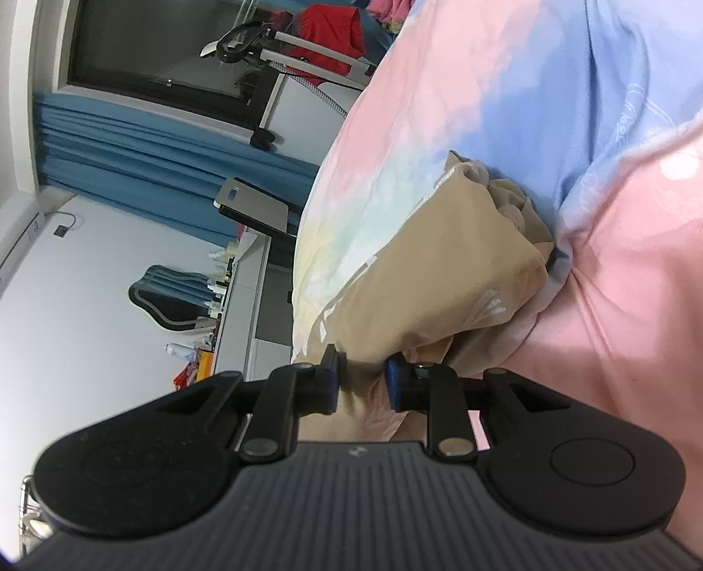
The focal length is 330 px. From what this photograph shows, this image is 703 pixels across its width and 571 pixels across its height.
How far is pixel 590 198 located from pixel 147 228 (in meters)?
2.243

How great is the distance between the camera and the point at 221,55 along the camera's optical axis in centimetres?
79.2

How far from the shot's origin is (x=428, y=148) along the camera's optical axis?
0.307 meters

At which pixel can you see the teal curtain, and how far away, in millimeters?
[143, 155], 1537 millimeters

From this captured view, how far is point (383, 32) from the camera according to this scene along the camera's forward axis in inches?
41.08

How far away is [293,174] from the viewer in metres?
1.712

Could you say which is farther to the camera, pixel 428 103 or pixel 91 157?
pixel 91 157

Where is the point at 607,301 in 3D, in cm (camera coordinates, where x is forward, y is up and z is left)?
(12.4, -0.9, -12.1)

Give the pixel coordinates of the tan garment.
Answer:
(426,272)

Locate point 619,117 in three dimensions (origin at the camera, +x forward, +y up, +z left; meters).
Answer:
(0.120, 0.091, -0.148)

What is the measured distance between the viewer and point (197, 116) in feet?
5.163

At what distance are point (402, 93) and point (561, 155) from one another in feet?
1.071

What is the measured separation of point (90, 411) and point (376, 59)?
76.81 inches

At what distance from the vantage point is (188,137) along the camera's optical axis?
4.888 ft

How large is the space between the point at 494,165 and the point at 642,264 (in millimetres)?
145

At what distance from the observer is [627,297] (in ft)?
0.375

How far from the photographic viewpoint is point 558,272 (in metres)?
0.148

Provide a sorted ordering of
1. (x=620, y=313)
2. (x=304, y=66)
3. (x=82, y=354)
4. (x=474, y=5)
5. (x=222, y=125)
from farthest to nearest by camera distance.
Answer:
(x=222, y=125) → (x=82, y=354) → (x=304, y=66) → (x=474, y=5) → (x=620, y=313)

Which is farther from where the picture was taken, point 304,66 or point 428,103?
point 304,66

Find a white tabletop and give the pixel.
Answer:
(246, 281)
